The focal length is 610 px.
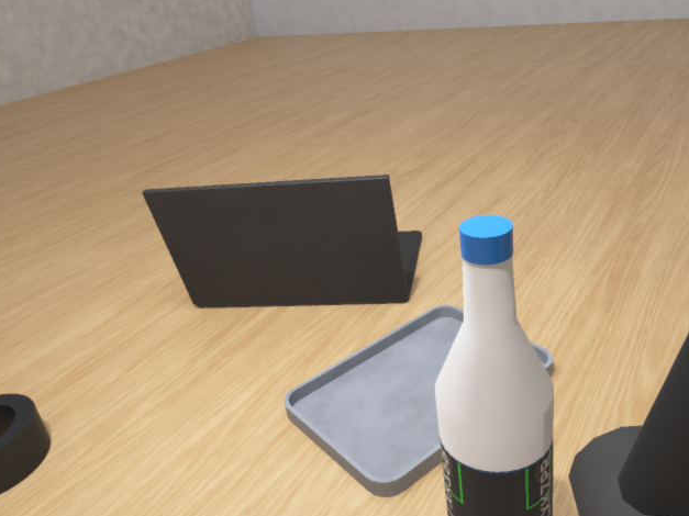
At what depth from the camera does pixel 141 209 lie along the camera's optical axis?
1366mm

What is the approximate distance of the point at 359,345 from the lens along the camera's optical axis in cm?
78.0

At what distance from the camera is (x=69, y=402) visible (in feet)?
2.525

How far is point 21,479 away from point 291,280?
38.3cm

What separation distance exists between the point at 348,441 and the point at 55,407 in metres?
0.377

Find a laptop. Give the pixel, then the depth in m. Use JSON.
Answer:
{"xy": [288, 242], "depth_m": 0.817}

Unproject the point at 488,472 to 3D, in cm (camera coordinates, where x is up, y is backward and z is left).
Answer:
(-13.4, -37.6, -9.0)

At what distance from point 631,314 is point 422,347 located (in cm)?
26.8

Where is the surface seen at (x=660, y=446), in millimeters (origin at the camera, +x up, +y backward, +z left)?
(-76, -236, -127)

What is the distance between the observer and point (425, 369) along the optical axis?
2.330 ft

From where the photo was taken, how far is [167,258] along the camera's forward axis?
1110 millimetres

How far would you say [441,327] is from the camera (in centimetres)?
78.1

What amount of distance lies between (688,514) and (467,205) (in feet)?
3.021

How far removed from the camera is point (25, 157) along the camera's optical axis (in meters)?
1.936

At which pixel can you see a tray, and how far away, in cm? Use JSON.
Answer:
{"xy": [384, 403], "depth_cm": 66.9}

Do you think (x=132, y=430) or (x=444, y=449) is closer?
(x=444, y=449)

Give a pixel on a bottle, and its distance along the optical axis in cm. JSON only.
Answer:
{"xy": [495, 399], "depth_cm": 35.7}

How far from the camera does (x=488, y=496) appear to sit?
38.6 centimetres
